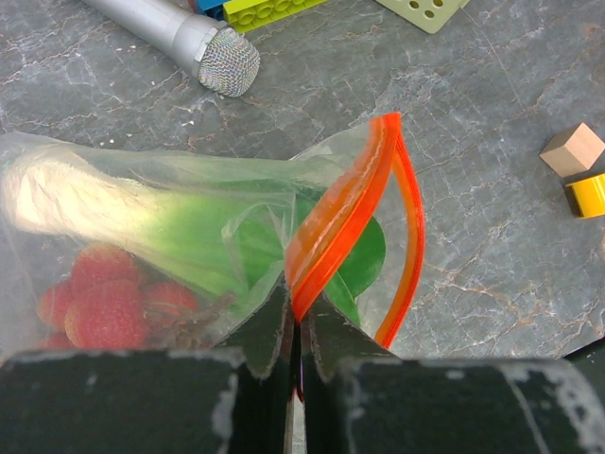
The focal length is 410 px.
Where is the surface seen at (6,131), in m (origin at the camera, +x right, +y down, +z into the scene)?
(-0.216, -0.069, 0.296)

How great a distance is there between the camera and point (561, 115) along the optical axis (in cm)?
37.2

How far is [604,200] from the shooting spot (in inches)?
12.97

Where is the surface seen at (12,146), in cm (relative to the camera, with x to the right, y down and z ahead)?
(-20.8, -5.8, 29.2)

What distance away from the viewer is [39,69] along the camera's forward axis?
305 millimetres

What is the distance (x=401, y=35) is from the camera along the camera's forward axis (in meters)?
0.36

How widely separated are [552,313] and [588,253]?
2.58 inches

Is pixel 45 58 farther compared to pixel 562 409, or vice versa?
pixel 45 58

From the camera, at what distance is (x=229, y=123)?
323mm

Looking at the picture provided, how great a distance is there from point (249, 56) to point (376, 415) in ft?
0.98

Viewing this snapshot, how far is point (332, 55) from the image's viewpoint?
0.34 meters

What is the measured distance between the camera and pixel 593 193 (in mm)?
333

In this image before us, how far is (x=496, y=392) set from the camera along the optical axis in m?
0.03

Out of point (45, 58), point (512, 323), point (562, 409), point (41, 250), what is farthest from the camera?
point (512, 323)

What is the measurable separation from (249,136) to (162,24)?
98 millimetres

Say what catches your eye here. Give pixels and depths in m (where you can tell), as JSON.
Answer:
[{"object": "wooden cube", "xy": [573, 149], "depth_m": 0.336}, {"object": "bok choy", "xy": [181, 227], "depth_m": 0.269}, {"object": "clear zip-top bag", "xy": [77, 180]}]

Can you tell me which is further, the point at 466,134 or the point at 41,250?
the point at 466,134

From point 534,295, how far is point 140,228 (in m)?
0.32
